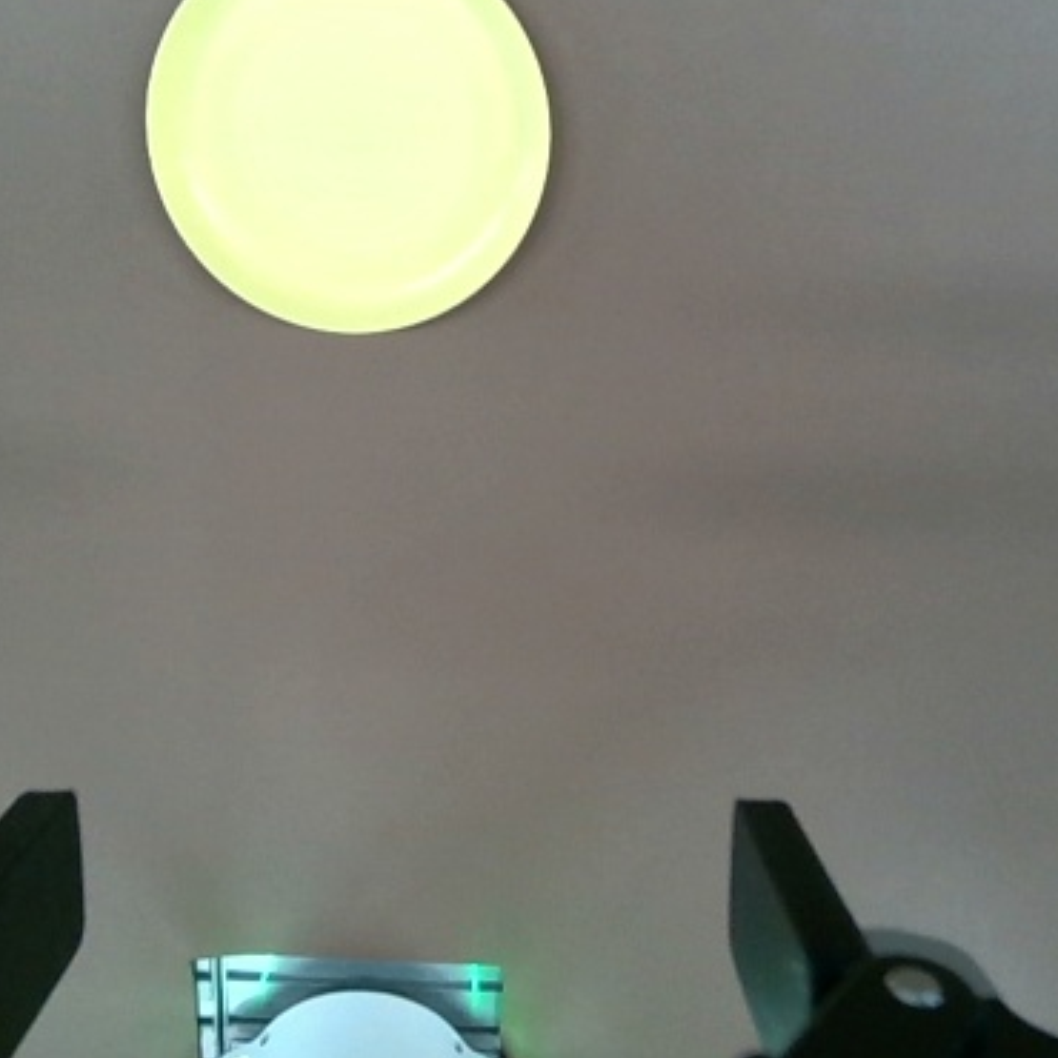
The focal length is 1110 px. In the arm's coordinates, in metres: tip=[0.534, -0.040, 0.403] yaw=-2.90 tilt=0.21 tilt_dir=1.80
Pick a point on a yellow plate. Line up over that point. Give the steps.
Yellow plate: at (347, 92)
Spot straight below the gripper: (461, 293)
Offset right in the image: about -0.051 m
Offset up in the image: about 0.093 m
Image right, in the arm's axes = (cos(yaw), sin(yaw)) = (cos(-2.90), sin(-2.90)) = (-0.971, -0.239)
Image up, in the arm's axes = (-sin(yaw), cos(yaw)) = (0.239, -0.971)
Move = offset right * image right + offset up * image up = -0.051 * (-0.971, -0.239) + 0.093 * (0.239, -0.971) = (0.072, -0.078) m
Target = tip + move = (0.534, -0.040) + (0.072, -0.078) = (0.606, -0.118) m
Distance to move = sqrt(0.072^2 + (-0.078)^2) = 0.106 m
Lined up before the move (within 0.02 m)? 0.106 >= 0.02, so no
